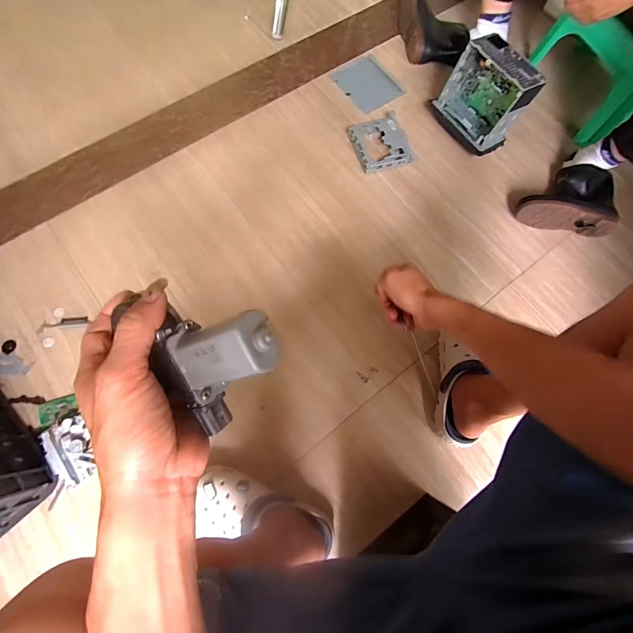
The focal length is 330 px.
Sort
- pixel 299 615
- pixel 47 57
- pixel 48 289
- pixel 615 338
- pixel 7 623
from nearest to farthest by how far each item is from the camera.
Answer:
pixel 7 623 → pixel 299 615 → pixel 615 338 → pixel 48 289 → pixel 47 57

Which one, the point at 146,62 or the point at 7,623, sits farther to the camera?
the point at 146,62

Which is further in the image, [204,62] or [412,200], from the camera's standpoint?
[204,62]

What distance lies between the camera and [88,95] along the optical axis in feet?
2.836

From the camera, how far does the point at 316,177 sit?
82.6 cm

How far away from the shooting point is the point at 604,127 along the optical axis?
0.785m

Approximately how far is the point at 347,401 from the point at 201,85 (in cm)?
93.4

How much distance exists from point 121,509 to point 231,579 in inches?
7.46

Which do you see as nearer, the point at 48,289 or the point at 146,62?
the point at 48,289

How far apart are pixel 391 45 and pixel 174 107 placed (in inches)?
25.23

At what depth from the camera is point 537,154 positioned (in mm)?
849

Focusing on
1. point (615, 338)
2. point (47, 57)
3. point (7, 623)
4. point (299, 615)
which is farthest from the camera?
point (47, 57)

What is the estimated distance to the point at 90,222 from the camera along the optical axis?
2.533ft

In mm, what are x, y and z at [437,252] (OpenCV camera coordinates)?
(294, -155, 796)

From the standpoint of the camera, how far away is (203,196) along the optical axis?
804mm

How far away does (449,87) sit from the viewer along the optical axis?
80.9cm

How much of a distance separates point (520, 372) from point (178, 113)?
1004 mm

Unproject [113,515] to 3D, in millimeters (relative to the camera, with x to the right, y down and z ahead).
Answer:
(-108, 106, 175)

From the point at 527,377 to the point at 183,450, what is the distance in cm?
32.1

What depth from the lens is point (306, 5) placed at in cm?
101.5

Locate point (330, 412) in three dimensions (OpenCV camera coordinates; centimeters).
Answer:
(2.9, 19.5, 66.3)

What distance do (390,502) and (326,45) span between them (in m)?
1.218

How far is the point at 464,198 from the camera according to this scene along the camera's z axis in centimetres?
83.0
